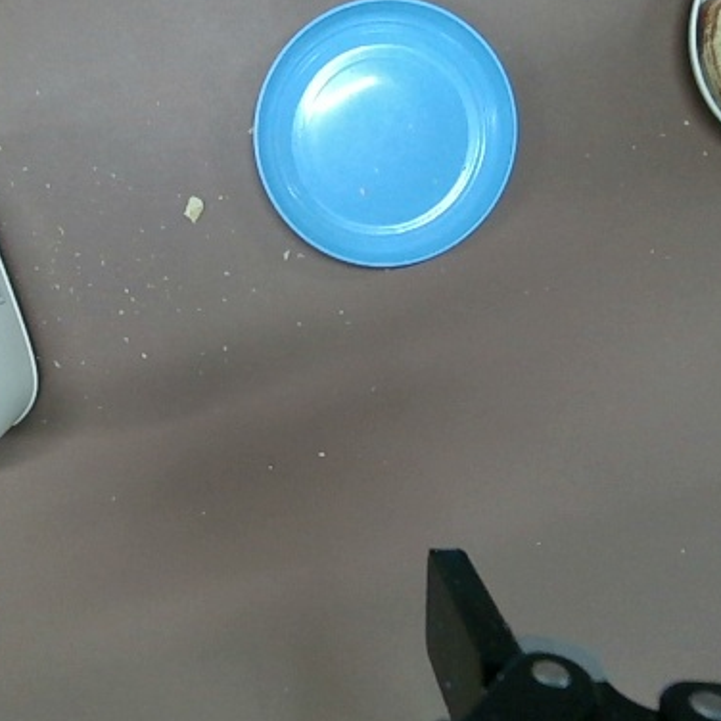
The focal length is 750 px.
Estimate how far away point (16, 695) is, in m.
0.636
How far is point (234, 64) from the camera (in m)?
0.567
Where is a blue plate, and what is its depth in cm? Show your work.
Location: (386, 114)
Edge pixels: (291, 226), (481, 36)
Apparent span = √((481 − 291)² + (226 − 36)²) = 269 px
Real span ≈ 19.8 cm
Distance from the camera = focal length × real span ÷ apparent span = 750 × 19.8 ÷ 269 = 55.2 cm
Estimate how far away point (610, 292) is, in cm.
60.1
